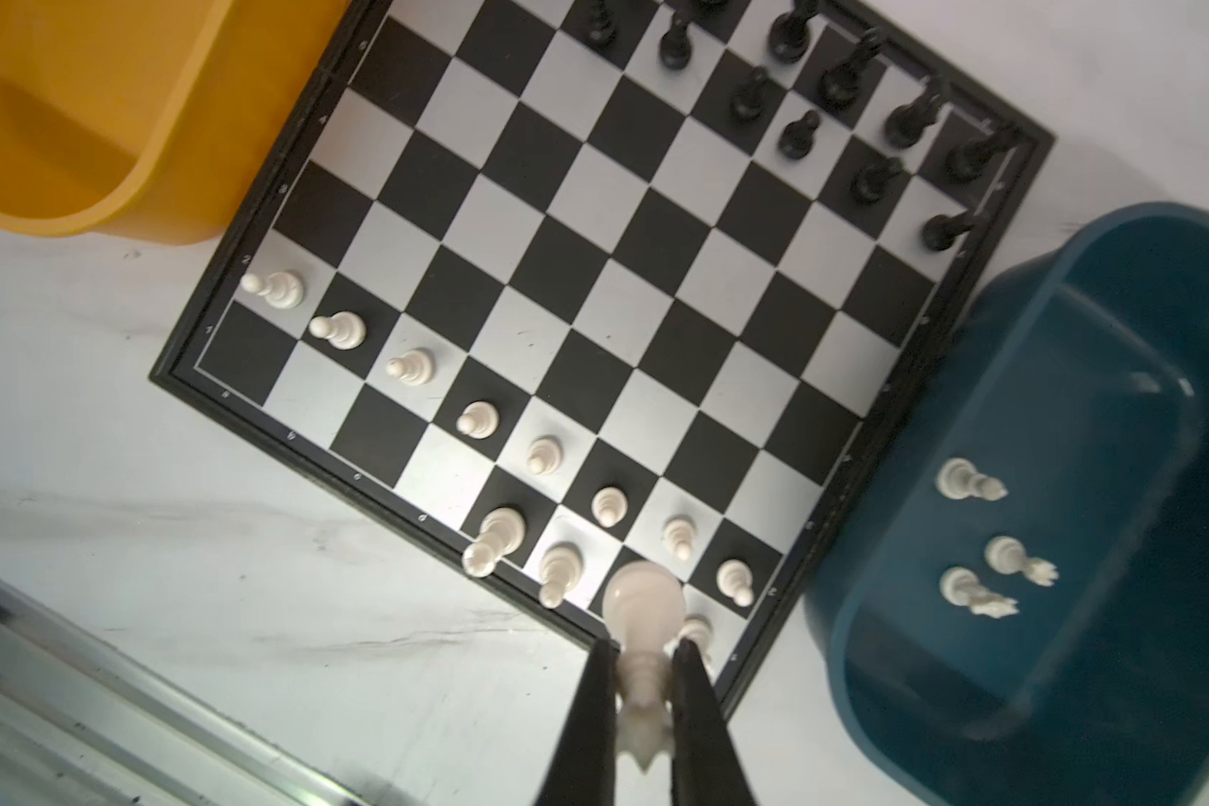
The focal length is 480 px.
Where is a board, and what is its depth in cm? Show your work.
Position in the image: (520, 193)
Edge pixels: (304, 91), (901, 422)
Apparent span = √((901 - 304)² + (422 - 91)²) = 683 px
True span ≈ 31.6 cm
Distance from the camera = focal length · true span / apparent span = 480 · 31.6 / 683 = 22.2 cm
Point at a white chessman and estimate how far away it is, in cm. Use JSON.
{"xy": [279, 286], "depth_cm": 21.7}
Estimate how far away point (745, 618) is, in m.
0.236
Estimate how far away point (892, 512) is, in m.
0.195
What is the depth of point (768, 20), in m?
0.230
